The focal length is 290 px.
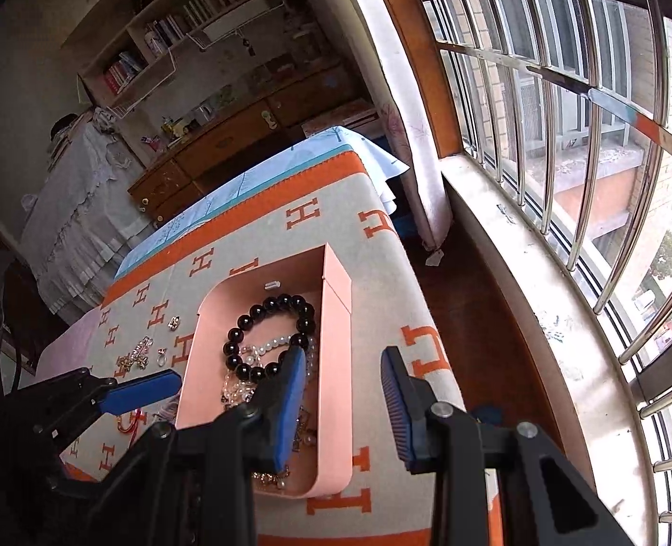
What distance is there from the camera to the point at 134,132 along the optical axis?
1.238 meters

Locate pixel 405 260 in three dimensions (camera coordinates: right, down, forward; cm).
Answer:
(6.1, -1.1, 25.3)

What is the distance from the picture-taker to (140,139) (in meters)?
1.280

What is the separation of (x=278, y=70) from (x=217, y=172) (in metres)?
0.671

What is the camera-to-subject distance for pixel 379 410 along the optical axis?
0.581 ft

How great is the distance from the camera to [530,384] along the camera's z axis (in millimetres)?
616

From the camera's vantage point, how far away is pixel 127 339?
0.386 meters

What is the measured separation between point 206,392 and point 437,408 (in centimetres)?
21.1

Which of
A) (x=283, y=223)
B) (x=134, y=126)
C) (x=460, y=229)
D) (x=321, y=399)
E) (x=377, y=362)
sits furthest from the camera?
(x=134, y=126)

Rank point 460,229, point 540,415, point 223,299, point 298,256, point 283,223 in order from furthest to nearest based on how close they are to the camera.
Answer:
1. point 460,229
2. point 540,415
3. point 283,223
4. point 223,299
5. point 298,256

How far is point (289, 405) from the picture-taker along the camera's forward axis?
86mm

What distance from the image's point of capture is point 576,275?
0.458m

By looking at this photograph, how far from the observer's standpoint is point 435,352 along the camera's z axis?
7.35 inches

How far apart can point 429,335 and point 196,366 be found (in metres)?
0.190

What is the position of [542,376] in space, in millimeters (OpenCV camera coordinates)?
(474, 236, 513)

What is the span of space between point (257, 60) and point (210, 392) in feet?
5.471

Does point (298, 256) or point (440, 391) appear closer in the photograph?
point (440, 391)

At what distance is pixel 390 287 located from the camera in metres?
0.237

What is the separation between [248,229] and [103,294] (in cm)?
175.0

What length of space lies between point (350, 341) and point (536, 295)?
502mm

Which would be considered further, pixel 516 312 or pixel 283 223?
pixel 516 312

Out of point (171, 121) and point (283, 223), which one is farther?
point (171, 121)

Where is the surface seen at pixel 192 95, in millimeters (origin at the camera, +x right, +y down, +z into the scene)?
(-847, -1042, 1321)
